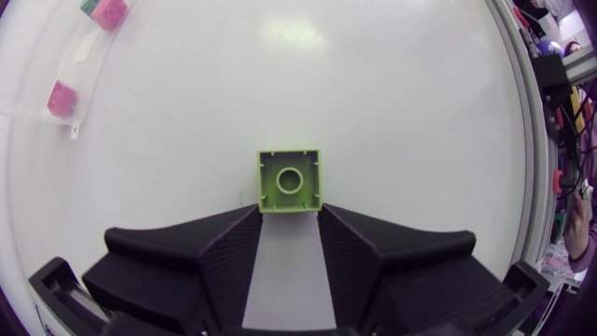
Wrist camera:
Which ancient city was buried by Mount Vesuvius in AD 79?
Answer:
Pompeii was buried by the eruption of Mount Vesuvius in AD 79.
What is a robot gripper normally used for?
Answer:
It is used to grasp, hold and move objects.
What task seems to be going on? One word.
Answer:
Grasping
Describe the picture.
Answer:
A wrist or hand-held camera looks down past black gripper fingers at a hollow green square block on a white surface, with pink blocks in a clear container at the upper left and clutter at the right edge.
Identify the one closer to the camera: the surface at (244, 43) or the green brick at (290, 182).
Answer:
the green brick at (290, 182)
